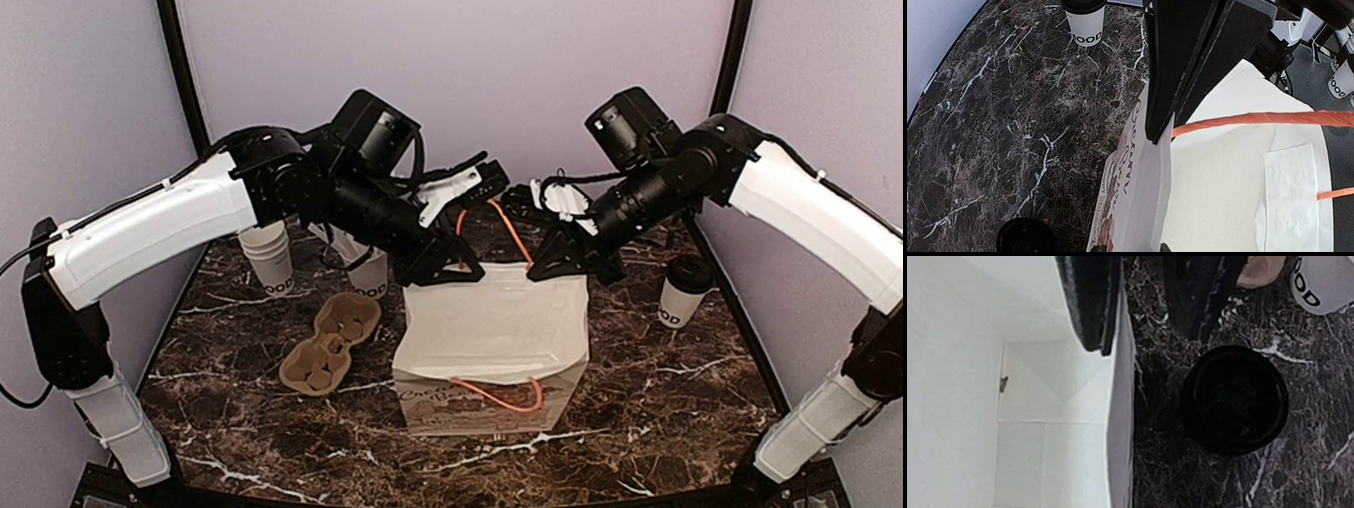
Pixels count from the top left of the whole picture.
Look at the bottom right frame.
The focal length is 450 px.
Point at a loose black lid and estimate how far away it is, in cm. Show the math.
Pixel: (1232, 401)
Edge pixels: (1234, 346), (1234, 456)
Apparent span = 456 − 346 = 110 px
Real span ≈ 9.0 cm
Distance = focal length × real span / apparent span = 450 × 9.0 / 110 = 36.8 cm
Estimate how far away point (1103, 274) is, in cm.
8.1
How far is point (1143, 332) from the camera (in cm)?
40.4
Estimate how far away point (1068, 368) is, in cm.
33.5
